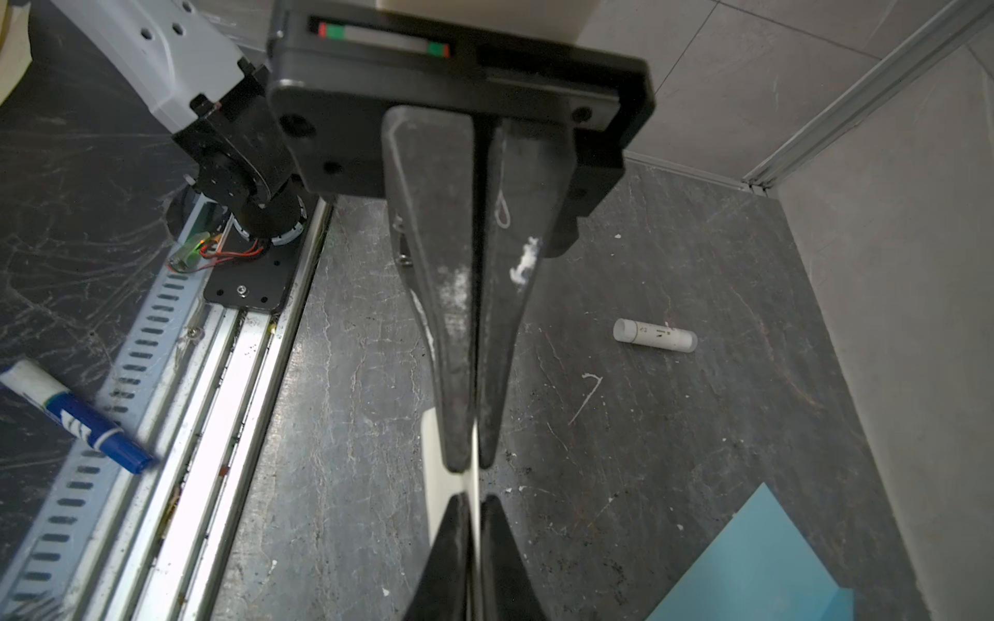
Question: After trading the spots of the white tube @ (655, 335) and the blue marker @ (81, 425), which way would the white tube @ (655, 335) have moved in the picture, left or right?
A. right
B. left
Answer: B.

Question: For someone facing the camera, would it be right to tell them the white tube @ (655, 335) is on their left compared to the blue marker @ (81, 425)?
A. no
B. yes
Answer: B.

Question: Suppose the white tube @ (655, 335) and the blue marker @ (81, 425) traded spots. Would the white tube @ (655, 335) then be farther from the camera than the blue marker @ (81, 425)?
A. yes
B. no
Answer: B.

